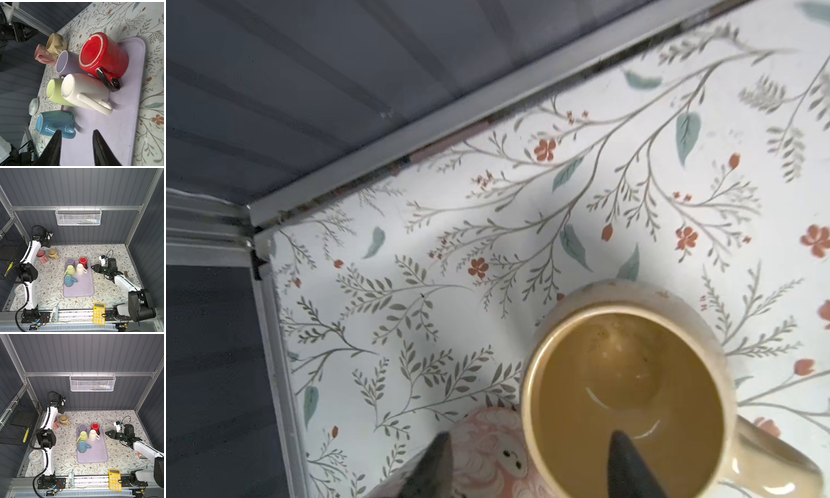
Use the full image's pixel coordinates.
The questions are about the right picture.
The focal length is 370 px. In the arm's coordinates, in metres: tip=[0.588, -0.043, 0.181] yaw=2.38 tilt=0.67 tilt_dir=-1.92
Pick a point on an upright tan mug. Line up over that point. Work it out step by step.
Upright tan mug: at (624, 403)
Where the gripper would land: (596, 361)
Error right in the image: about 0.016 m
Error up in the image: about -0.022 m
Image right, in the arm's axes = (cos(yaw), sin(yaw)) = (cos(2.38), sin(2.38)) = (-0.724, 0.690)
Image up, in the arm's axes = (-sin(yaw), cos(yaw)) = (-0.690, -0.724)
Move = error right * image right + error up * image up = 0.016 * (-0.724, 0.690) + (-0.022) * (-0.690, -0.724) = (0.004, 0.027) m
Target = tip + move = (0.588, -0.043) + (0.004, 0.027) = (0.592, -0.016) m
Distance to move = sqrt(0.004^2 + 0.027^2) = 0.027 m
Lined up to begin with (within 0.02 m)? 0.027 >= 0.02, so no
